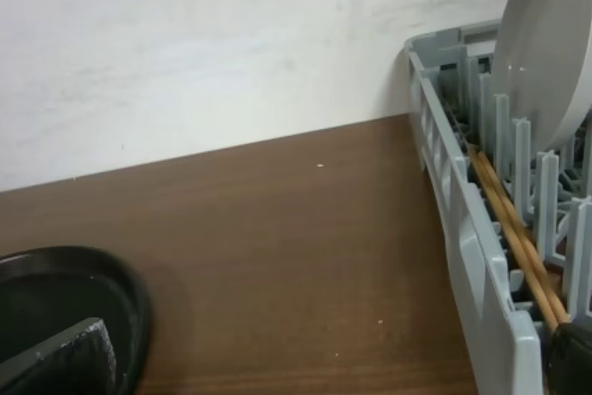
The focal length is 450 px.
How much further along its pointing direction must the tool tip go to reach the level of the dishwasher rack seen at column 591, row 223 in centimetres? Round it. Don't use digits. thirteen centimetres
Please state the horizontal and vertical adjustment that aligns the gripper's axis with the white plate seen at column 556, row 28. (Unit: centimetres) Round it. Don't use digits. right nineteen centimetres, up three centimetres
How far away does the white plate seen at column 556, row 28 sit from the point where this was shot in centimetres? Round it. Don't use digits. thirty-seven centimetres
